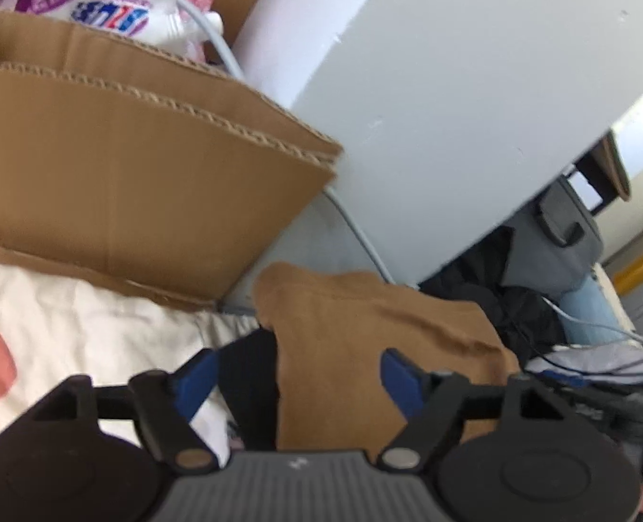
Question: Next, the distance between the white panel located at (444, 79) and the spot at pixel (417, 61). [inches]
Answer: 0.8 inches

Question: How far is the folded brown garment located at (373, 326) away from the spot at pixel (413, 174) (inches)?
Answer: 4.3 inches

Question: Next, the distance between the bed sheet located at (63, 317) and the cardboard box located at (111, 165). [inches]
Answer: 5.3 inches

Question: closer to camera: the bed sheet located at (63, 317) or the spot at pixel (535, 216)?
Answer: the bed sheet located at (63, 317)

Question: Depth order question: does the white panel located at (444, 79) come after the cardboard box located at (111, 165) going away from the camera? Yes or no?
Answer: yes

